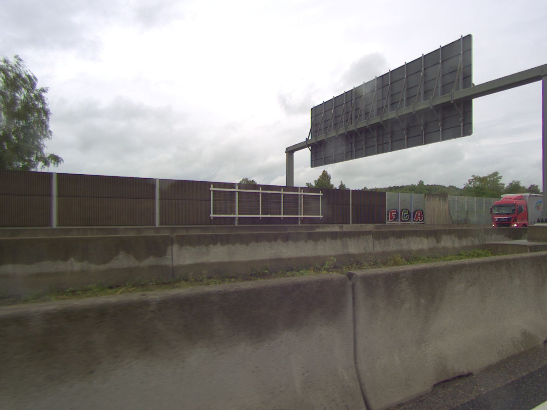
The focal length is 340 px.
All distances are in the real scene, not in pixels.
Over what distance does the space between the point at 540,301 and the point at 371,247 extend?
20.2 ft

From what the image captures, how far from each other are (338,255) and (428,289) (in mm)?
6491

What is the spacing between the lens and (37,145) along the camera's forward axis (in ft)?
110

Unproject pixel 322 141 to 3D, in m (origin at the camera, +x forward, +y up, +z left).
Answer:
(27.24, 4.94, -3.95)

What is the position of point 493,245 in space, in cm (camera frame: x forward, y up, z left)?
(1189, -138, -793)

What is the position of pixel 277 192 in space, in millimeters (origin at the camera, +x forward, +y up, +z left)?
(28605, 984, -330)

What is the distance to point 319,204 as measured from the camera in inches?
1208

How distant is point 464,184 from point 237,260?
5584cm

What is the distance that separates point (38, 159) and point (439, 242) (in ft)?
127

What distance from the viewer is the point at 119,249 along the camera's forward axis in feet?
22.5

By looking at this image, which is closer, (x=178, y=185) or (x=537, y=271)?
(x=537, y=271)

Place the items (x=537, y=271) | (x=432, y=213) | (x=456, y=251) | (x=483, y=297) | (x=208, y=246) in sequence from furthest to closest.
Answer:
1. (x=432, y=213)
2. (x=456, y=251)
3. (x=208, y=246)
4. (x=537, y=271)
5. (x=483, y=297)

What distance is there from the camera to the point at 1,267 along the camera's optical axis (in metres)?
5.92

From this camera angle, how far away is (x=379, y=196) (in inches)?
1357

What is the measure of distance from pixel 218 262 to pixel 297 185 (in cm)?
2247

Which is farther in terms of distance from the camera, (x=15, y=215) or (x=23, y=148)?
(x=23, y=148)

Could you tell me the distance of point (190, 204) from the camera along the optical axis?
2506cm

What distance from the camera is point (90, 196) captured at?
22.0m

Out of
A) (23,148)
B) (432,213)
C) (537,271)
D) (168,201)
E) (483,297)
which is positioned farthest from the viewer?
(432,213)

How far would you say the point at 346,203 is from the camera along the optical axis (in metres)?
32.6

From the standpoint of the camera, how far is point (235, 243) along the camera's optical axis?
8.07 m

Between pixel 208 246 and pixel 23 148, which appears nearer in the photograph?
pixel 208 246

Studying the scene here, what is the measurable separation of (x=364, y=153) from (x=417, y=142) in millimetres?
4142
